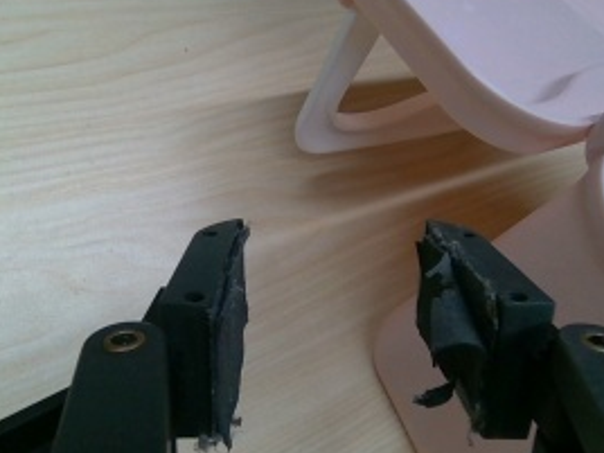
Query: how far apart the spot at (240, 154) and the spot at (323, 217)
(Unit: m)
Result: 0.051 m
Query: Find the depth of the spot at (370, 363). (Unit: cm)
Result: 21.3 cm
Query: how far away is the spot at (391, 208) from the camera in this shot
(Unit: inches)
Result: 10.2 in
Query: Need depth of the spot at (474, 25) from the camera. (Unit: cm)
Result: 22.0 cm
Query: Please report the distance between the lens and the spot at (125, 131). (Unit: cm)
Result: 22.4 cm
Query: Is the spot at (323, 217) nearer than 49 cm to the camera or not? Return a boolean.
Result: true
